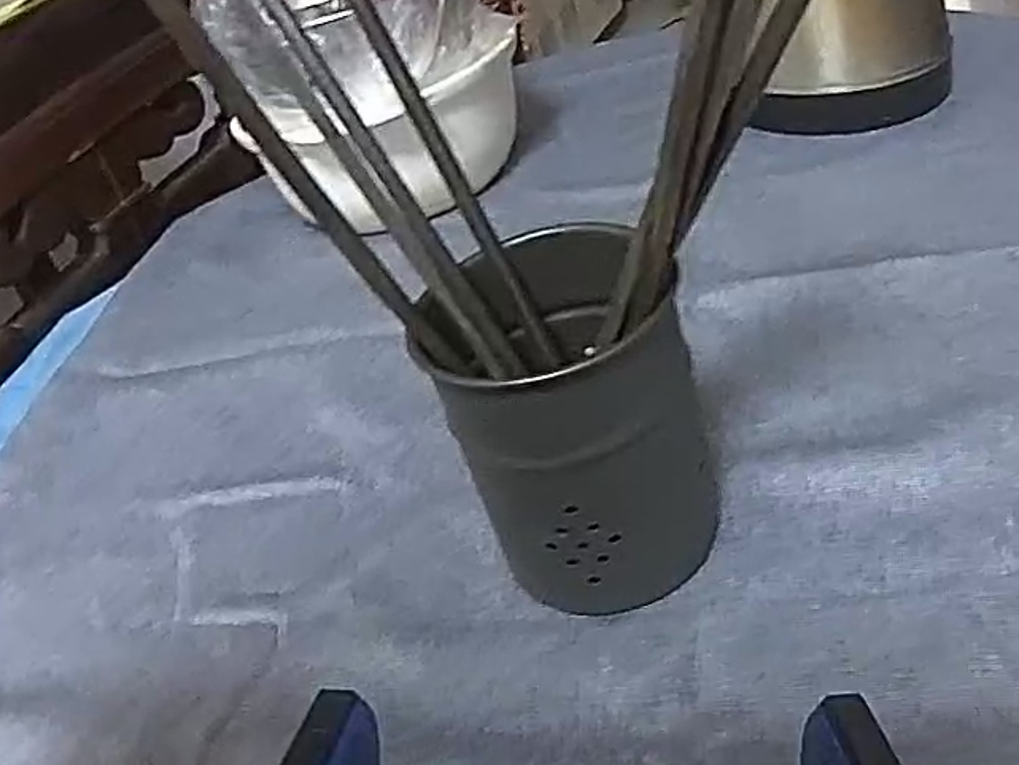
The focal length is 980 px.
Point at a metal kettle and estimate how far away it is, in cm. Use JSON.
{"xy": [868, 59], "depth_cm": 50.8}
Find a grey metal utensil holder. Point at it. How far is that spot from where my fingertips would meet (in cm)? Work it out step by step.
Where the fingertips would meet: at (588, 723), depth ~ 12.9 cm
Grey metal utensil holder: at (585, 460), depth ~ 27.4 cm
Forward = object depth - fingertip depth = 27.4 - 12.9 = 14.5 cm
Right of the fingertips ~ 0.1 cm
Down from the fingertips ~ -3.5 cm
Straight-line distance = sqrt(forward**2 + right**2 + down**2) = sqrt(14.5**2 + 0.1**2 + (-3.5)**2) = 14.9 cm
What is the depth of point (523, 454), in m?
0.275
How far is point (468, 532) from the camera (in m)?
0.365
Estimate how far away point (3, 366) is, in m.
0.570
